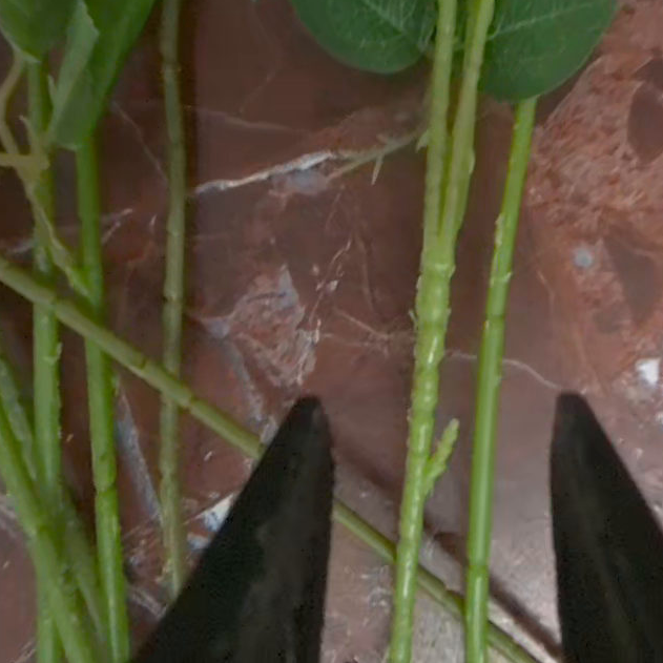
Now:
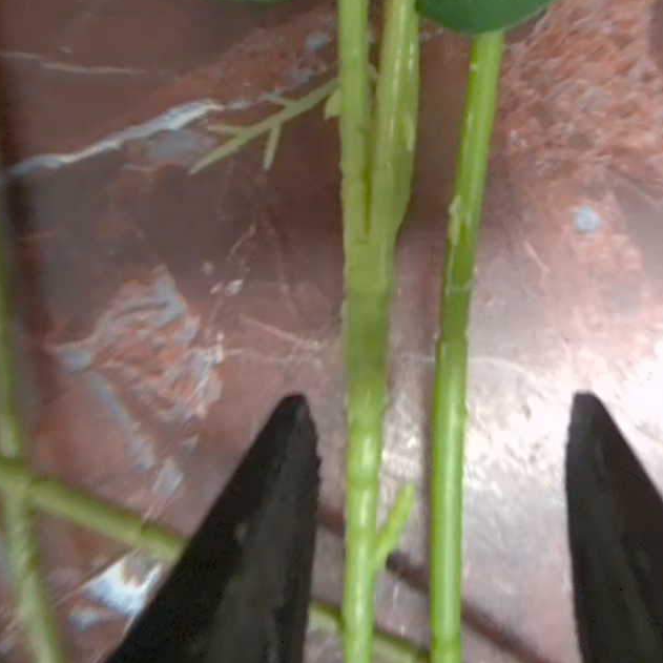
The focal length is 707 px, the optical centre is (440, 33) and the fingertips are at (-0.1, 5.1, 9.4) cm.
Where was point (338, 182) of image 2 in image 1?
[423, 191]
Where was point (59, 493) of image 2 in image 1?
[208, 411]
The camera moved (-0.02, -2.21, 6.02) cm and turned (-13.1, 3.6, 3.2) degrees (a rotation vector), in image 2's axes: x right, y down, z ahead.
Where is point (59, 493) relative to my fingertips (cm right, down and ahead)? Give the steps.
In image 1: (208, 411)
Lens distortion: small
Corrected for the turn = (208, 411) rotated by (13.1, -3.6, -3.2) degrees = (197, 241)
Parallax in y = 241 − 493 = -252 px
Pixels from centre = 241 − 33 = 208 px
Depth = (focal length × move down − pixels from centre × move ahead) ÷ parallax = (707 × (-2.21) − 208 × 6.02) ÷ (-252) = (-1562.47 − 1252.16) ÷ (-252) = -2814.63 ÷ (-252) = 11.2 cm
Right of the camera ≈ -6.1 cm
Down from the camera ≈ 6.8 cm
From the fingertips = (right, down, depth) − fingertips = (-6.1, 6.8, 11.2) − (-0.1, 5.1, 9.4) = (-6.0, 1.7, 1.8) cm
Would the fingertips close on that exact spot? no
